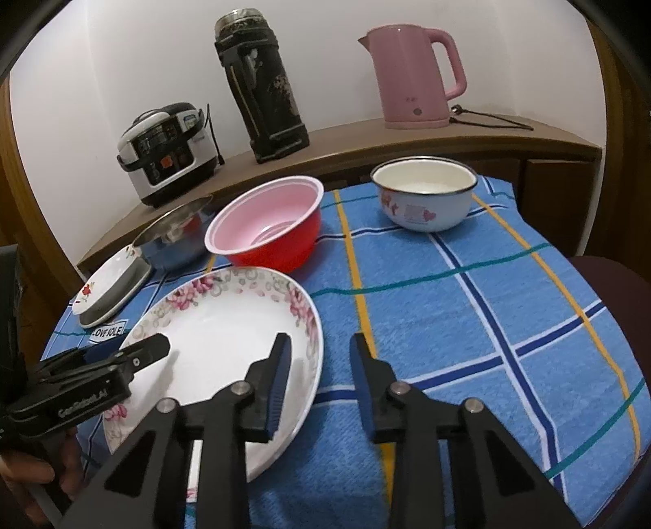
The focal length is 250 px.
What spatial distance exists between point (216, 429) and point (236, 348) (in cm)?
11.4

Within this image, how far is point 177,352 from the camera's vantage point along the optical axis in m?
0.174

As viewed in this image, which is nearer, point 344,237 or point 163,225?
point 344,237

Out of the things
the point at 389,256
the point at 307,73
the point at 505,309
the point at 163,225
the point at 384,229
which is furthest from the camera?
the point at 307,73

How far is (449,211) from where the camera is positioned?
0.183m

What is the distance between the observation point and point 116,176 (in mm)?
600

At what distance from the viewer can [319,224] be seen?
0.210 metres

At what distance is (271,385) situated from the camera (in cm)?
8.0

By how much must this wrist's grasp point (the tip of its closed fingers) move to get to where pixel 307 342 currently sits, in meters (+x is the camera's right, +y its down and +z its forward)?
(-0.007, 0.000, 0.011)

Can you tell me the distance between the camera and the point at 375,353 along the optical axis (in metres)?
0.141

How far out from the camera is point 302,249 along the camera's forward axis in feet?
0.668

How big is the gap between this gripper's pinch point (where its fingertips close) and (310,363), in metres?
0.011

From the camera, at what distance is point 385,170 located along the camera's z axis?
9.60 inches

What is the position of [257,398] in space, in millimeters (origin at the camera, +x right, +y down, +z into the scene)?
(-20, 39, 73)

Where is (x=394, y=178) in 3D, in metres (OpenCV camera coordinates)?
(0.085, -0.110, 0.252)

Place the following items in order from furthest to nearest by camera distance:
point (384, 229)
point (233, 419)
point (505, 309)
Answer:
1. point (384, 229)
2. point (505, 309)
3. point (233, 419)

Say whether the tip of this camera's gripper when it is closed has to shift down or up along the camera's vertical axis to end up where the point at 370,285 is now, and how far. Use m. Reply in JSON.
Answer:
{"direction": "up", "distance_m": 0.032}

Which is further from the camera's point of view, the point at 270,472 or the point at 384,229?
the point at 384,229

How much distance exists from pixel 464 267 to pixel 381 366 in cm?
13.0

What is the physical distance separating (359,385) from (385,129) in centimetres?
50.2

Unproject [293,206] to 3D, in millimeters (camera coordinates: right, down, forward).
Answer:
(-26, -77, 259)

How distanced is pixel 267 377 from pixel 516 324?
0.494 ft

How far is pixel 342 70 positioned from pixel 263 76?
35.5 cm

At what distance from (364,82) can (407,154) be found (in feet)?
1.430

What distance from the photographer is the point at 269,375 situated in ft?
0.280

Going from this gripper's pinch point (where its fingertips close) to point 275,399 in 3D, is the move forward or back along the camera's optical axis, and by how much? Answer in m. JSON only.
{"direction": "back", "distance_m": 0.050}

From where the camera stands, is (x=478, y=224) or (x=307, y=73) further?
(x=307, y=73)
